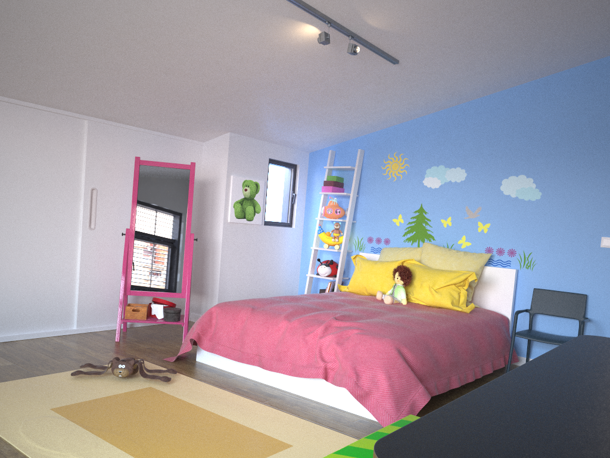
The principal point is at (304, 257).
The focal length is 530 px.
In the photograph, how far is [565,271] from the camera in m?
4.24

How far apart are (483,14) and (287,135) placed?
235 centimetres

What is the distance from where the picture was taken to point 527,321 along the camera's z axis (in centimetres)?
442

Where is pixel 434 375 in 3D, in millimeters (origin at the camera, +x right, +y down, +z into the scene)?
(764, 691, 3111)

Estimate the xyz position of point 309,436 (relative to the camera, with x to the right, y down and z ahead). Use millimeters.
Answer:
(22, 868, 2564)

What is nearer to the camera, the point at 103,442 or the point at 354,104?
the point at 103,442

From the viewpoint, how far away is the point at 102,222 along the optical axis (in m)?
4.41

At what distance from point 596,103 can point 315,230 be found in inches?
114

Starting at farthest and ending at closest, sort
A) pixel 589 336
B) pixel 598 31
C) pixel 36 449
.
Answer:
pixel 598 31 > pixel 36 449 > pixel 589 336

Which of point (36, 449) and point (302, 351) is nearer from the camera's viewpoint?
point (36, 449)

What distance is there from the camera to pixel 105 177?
439 cm

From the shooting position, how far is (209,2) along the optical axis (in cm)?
283

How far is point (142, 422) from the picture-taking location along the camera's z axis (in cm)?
257

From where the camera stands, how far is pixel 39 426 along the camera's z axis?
95.6 inches

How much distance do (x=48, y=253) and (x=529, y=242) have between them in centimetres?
389

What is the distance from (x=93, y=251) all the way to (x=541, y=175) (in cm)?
376

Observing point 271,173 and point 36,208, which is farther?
point 271,173

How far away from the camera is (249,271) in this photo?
5.31 metres

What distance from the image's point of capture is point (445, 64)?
3.92 m

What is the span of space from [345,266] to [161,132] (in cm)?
226

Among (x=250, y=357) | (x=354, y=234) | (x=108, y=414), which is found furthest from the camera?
(x=354, y=234)

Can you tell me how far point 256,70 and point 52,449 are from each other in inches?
106

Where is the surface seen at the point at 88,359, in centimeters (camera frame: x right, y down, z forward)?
(-148, 69, 361)
